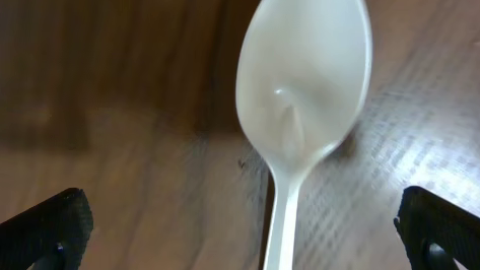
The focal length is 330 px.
Is the white spoon at column 305, row 56 less than 0.11 m from where the fingers end?
[A] No [B] Yes
Answer: [B]
